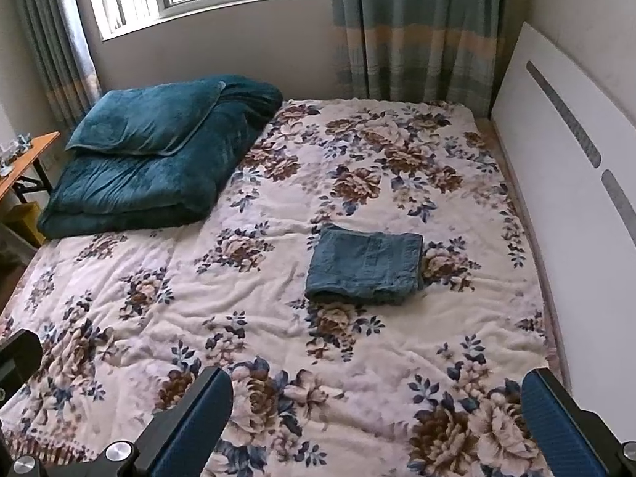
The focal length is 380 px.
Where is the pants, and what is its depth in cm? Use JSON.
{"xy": [364, 267], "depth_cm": 95.5}
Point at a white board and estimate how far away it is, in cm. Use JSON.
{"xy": [625, 279], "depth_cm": 66.4}
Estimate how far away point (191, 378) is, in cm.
78.7
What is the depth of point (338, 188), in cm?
119.7
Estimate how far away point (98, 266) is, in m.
1.009
